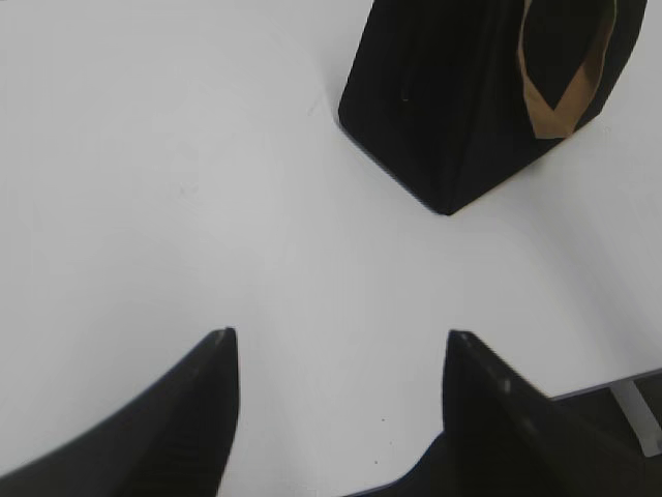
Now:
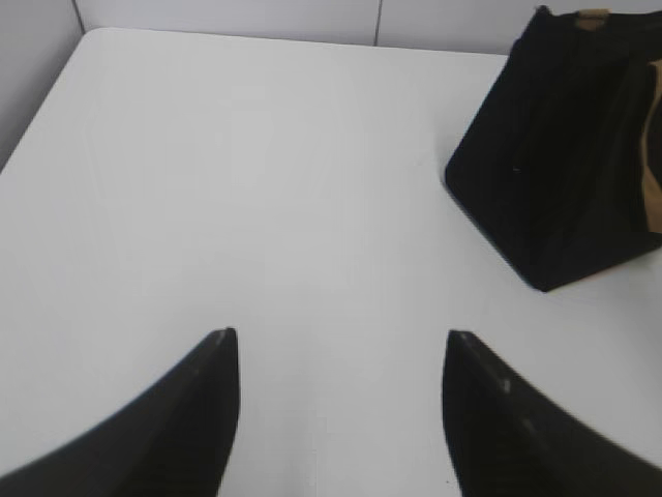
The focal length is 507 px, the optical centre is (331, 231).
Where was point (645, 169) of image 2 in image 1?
[525, 78]
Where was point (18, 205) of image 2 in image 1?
out of view
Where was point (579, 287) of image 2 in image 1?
[480, 204]
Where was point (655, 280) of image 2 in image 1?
[547, 184]
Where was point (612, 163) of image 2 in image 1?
[493, 78]
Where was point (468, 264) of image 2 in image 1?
[374, 202]
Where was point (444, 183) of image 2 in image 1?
[339, 124]
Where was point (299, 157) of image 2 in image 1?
[182, 119]
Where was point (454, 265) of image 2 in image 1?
[361, 205]
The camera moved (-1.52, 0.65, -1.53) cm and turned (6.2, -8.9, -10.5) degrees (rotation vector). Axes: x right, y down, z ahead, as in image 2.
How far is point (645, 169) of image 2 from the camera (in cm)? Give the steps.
Same point in image 1: (525, 78)
Lens distortion: small
With the camera's turn undone = (525, 78) rotated by (-6.2, 8.9, 10.5) degrees = (637, 173)
Shift in x = 637 - 645 = -8 px, too small to triangulate
Depth by eye ≈ 37.8 cm
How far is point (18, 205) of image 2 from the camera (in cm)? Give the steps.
Same point in image 1: out of view, so can't triangulate
Depth by eye ≈ 45.1 cm
